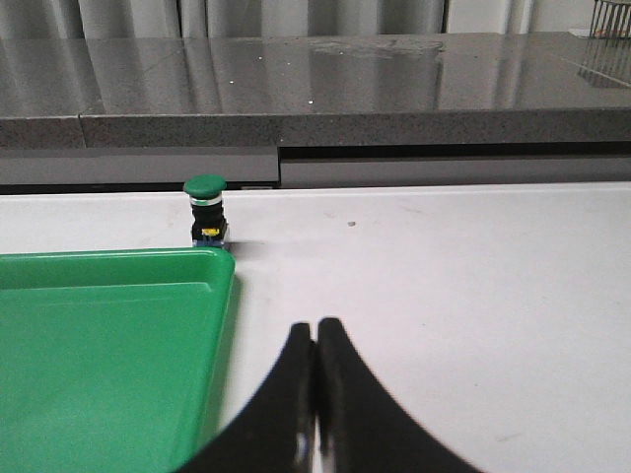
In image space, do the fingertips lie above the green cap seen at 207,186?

no

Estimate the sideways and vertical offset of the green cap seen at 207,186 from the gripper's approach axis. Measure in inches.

3.9 inches left and 1.9 inches down

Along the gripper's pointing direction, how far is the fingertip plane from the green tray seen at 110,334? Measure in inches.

8.7 inches

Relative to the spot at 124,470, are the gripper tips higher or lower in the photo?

higher

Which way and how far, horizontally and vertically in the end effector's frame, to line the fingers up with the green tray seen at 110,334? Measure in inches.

6.2 inches left and 5.4 inches down

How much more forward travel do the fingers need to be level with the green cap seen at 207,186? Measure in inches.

12.5 inches

